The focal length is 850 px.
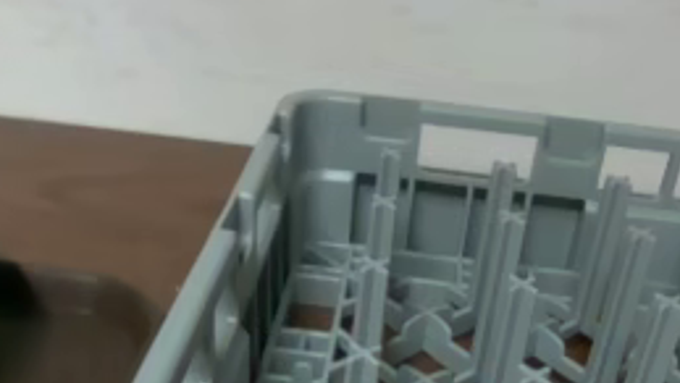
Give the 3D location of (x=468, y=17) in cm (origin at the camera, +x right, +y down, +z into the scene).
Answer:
(8.4, -11.2, 56.3)

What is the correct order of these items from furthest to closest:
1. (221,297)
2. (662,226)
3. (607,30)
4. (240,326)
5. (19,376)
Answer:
(607,30) > (662,226) > (19,376) > (240,326) > (221,297)

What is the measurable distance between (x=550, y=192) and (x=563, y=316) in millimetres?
64

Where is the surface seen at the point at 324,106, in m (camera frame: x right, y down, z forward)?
(-0.007, -0.041, 0.426)

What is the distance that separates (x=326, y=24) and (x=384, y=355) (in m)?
0.264

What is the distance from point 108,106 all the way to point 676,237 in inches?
15.59

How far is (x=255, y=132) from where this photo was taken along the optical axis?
612 mm

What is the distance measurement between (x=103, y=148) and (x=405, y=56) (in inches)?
8.50

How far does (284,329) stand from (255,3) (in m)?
0.265

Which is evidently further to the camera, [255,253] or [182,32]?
[182,32]

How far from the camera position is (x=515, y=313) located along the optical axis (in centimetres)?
33.0

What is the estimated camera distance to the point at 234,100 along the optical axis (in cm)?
60.7

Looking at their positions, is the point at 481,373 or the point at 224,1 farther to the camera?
the point at 224,1

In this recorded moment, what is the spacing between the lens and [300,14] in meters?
0.577

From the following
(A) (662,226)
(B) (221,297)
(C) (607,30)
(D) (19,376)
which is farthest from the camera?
(C) (607,30)

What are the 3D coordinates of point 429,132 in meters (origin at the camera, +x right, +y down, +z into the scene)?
(0.050, -0.032, 0.480)

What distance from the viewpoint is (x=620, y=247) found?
0.425 meters

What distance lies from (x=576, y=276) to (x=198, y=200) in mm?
234

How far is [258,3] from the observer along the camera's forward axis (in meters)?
0.578

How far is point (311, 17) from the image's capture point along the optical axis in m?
0.577

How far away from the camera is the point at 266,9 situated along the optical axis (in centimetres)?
57.9

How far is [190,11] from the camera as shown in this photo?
58.6 centimetres

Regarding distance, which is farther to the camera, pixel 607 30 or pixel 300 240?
pixel 607 30
